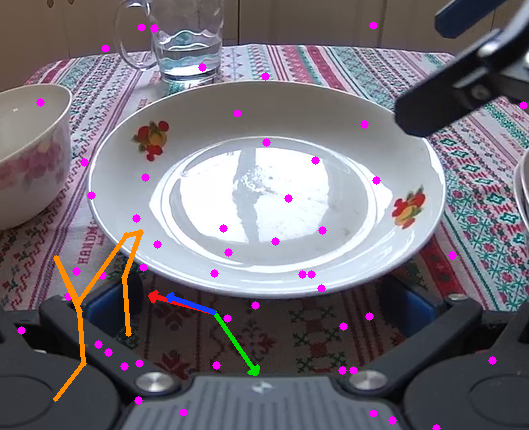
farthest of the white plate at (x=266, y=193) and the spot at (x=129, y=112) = spot at (x=129, y=112)
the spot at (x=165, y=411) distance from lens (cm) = 5.2
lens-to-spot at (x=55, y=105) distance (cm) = 19.4
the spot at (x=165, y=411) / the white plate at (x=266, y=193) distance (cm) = 15.2
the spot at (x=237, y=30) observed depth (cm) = 82.5
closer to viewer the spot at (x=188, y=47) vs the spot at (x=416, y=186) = spot at (x=416, y=186)
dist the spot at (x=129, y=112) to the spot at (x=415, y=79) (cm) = 29.3
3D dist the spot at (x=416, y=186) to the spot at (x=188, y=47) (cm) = 23.4
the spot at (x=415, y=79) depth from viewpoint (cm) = 35.0
